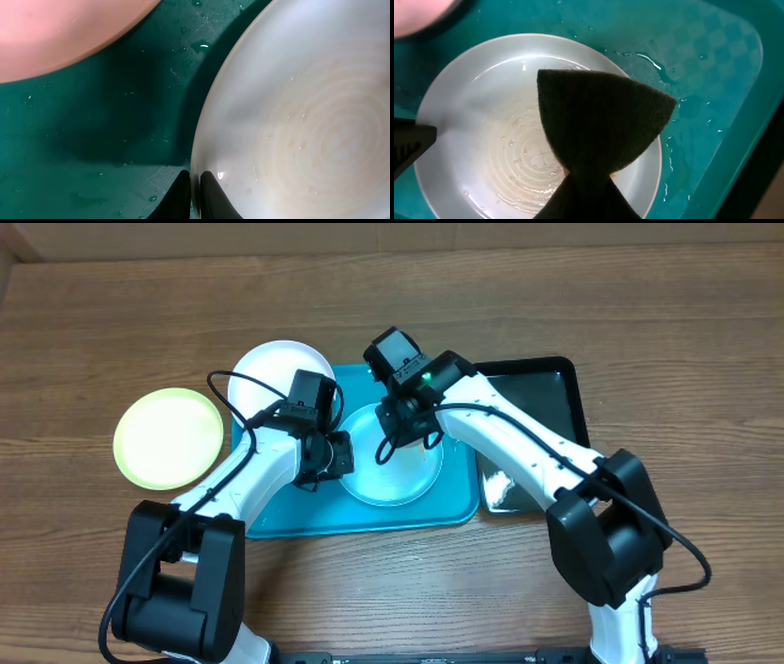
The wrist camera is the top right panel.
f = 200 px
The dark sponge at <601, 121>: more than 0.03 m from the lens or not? Yes
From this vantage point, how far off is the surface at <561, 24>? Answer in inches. 6.0 in from the camera.
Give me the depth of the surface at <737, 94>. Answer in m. Roughly 0.155 m from the viewpoint.
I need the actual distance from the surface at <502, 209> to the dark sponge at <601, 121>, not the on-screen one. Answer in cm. Looks like 15.6 cm.
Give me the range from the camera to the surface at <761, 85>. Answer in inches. About 5.9 in.
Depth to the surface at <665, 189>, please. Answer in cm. Estimated at 16.9 cm.
